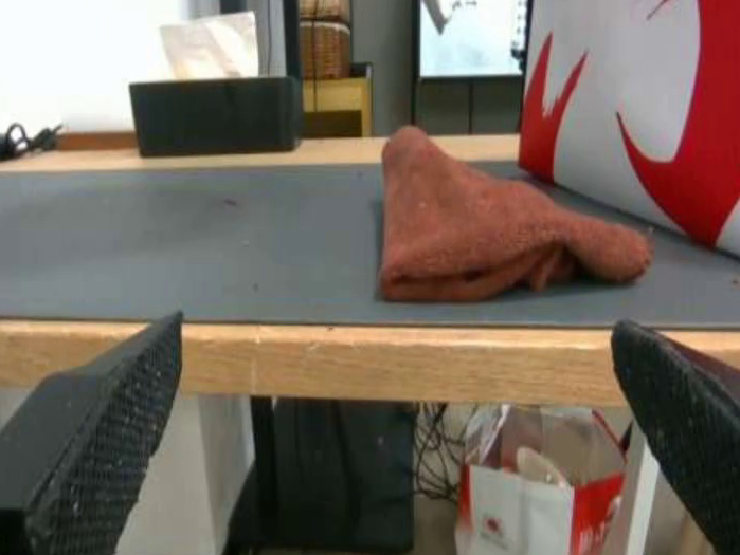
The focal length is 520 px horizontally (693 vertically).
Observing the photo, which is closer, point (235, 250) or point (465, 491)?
point (235, 250)

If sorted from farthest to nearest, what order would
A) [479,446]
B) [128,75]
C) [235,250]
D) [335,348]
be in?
[479,446]
[128,75]
[235,250]
[335,348]

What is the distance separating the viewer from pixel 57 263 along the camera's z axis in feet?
1.070

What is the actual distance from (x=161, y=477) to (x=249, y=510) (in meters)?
0.261

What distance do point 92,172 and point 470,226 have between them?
56.2 cm

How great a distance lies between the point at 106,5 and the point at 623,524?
3.841 feet

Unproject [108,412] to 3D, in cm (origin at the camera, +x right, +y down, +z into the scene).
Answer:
(-4.4, 1.7, 8.4)

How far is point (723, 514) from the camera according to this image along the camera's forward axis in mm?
87

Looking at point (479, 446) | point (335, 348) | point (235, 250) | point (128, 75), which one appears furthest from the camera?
point (479, 446)

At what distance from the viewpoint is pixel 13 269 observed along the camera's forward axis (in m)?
0.319

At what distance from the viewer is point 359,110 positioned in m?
2.461

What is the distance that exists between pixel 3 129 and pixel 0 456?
3.487 feet

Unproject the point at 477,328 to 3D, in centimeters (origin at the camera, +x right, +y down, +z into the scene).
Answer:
(4.9, 1.8, 23.4)

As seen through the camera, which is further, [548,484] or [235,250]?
[548,484]

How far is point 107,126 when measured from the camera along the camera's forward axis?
2.934 feet

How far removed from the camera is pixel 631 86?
0.358 meters

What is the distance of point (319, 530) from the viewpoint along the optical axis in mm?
1225

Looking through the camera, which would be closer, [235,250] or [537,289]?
[537,289]

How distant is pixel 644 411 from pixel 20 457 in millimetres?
117

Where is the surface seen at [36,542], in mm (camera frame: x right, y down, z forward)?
(-44, 26, 65)

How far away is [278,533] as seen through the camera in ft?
4.015

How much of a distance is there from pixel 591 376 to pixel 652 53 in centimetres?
19.9

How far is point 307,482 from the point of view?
4.433ft
